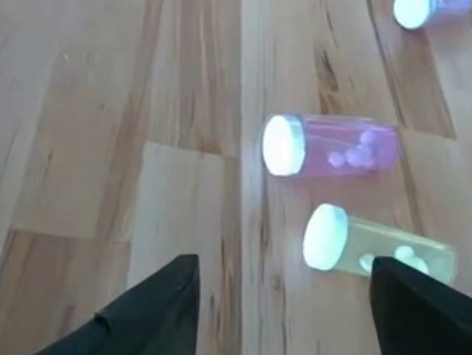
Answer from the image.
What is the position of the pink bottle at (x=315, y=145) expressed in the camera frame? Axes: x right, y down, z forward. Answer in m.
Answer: (0.028, -0.021, 0.212)
